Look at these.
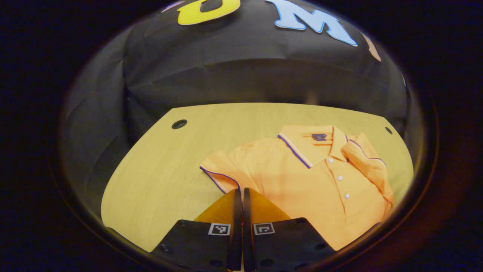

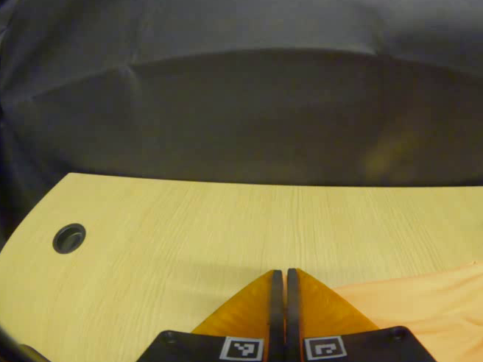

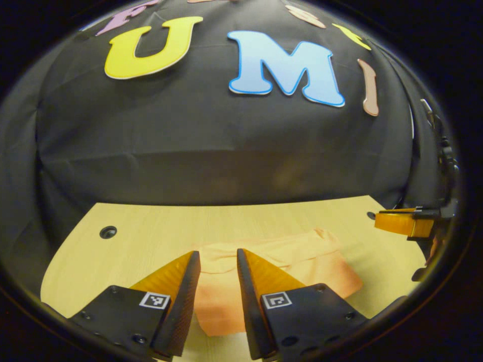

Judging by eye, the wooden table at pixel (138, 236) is 32.6 cm from the camera.
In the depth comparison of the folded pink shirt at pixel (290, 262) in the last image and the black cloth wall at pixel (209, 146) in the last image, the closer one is the folded pink shirt.
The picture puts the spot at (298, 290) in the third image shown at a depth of 6.7 cm.
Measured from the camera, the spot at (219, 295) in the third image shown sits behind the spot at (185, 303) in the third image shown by 15.9 cm.
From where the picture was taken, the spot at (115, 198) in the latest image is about 44.5 cm away.
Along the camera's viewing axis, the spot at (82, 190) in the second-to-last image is 32.7 cm out.
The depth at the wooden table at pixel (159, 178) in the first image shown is 20.3 cm.
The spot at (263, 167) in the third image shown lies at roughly 48.5 cm from the camera.
